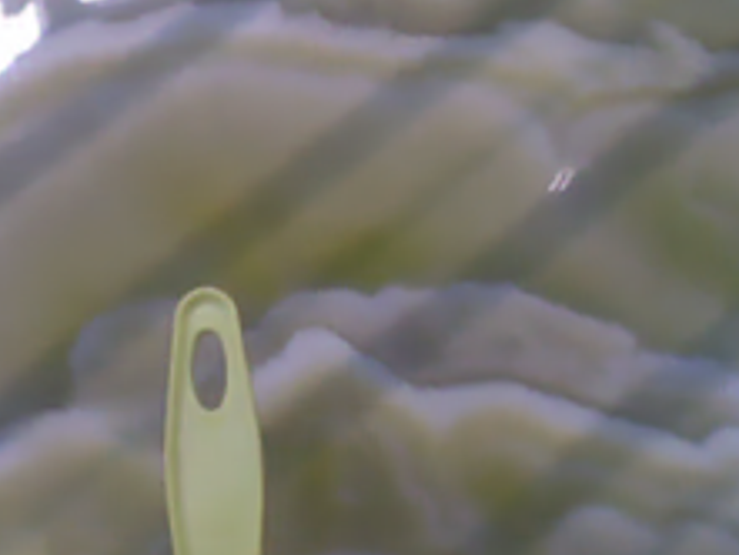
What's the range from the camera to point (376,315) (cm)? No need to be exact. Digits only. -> 30
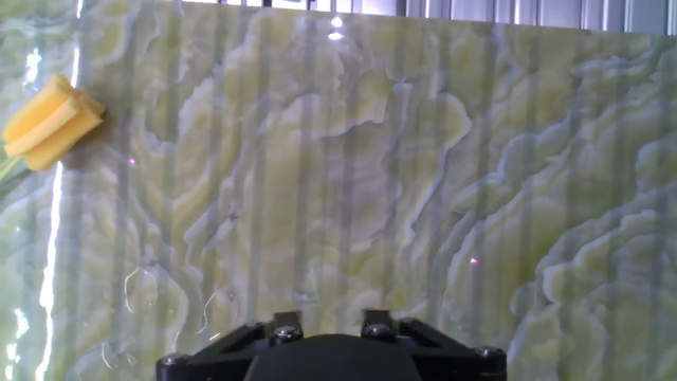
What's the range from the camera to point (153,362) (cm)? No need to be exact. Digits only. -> 43
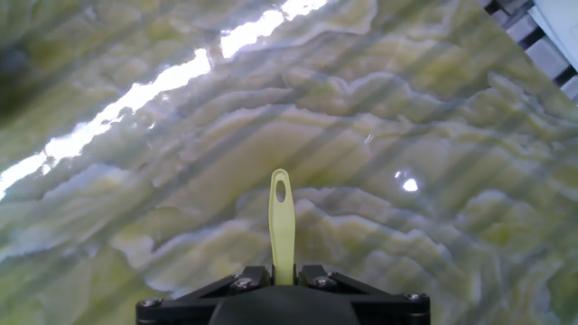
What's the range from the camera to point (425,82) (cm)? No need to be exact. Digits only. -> 32
